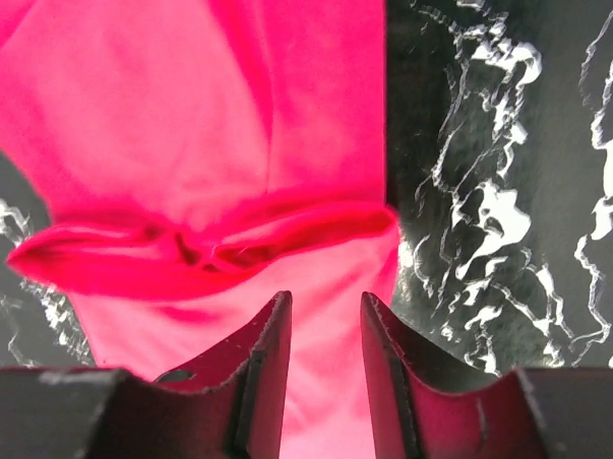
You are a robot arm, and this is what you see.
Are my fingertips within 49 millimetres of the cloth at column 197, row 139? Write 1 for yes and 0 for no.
0

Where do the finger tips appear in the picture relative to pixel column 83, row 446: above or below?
above

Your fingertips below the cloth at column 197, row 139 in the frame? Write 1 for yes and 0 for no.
1

